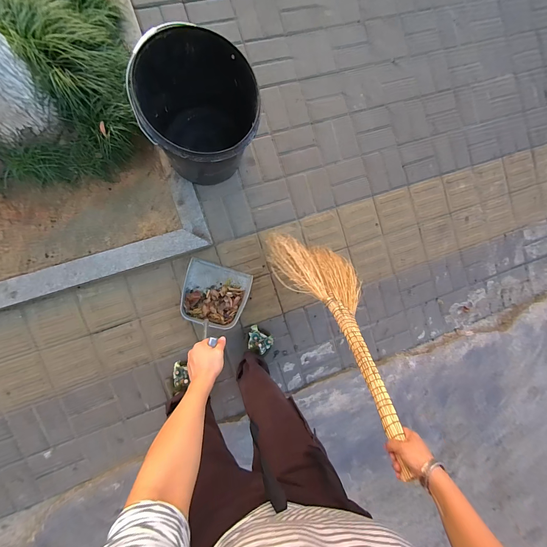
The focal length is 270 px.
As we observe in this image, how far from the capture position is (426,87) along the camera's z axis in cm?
131.3

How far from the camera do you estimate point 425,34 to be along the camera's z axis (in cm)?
130.3

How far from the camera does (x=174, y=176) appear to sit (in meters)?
1.144

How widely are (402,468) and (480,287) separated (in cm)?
133.8

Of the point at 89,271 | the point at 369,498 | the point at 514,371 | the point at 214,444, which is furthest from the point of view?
the point at 514,371

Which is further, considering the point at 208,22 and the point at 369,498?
the point at 369,498

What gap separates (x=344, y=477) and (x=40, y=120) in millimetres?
1906

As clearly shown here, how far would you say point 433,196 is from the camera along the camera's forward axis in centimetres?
138.4

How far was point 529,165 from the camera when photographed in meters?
1.479

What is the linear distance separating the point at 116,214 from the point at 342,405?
131.6 cm

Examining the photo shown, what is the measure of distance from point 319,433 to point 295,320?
21.13 inches

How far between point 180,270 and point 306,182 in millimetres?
699

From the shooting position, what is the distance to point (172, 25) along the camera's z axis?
2.491ft

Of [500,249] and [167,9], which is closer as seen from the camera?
[167,9]

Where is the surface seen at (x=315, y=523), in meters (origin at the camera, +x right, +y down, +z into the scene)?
(0.046, 0.274, 0.297)

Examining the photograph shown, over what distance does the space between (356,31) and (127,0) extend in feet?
3.223

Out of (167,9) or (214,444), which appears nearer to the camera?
(214,444)

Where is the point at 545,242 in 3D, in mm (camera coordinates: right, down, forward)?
(1594, -180, 1589)

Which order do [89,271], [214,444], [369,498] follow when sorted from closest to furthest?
[214,444], [89,271], [369,498]

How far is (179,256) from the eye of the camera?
3.864ft

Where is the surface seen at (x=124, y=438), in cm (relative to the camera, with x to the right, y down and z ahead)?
(-63.0, 69.8, 114.7)

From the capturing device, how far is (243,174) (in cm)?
121.4

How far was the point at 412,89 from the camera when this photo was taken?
4.231 ft
